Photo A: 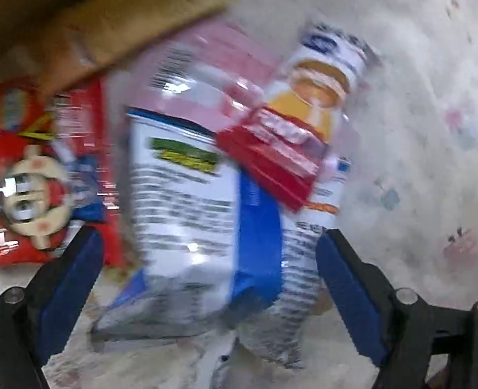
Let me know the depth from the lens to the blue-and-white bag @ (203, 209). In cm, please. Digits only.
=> 10.5
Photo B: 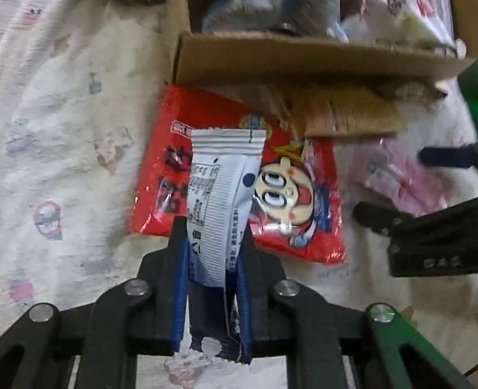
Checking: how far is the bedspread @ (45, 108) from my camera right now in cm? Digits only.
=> 18.4
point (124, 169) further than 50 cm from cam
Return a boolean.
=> false
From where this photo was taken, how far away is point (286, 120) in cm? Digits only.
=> 21.3
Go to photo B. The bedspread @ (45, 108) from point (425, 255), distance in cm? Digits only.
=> 25.9
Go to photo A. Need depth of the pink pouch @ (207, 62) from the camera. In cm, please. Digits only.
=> 13.3
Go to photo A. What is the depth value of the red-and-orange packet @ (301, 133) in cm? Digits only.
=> 11.2
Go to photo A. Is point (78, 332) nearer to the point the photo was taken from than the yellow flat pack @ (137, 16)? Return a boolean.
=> false
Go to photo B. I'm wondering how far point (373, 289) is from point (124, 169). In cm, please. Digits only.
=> 18.9
